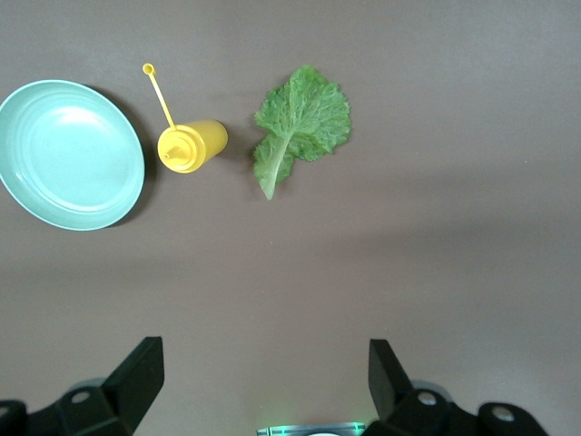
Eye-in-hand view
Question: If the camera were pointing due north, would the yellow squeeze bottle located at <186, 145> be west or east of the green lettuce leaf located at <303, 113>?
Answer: west

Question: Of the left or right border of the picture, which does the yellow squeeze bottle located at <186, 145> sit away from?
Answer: right

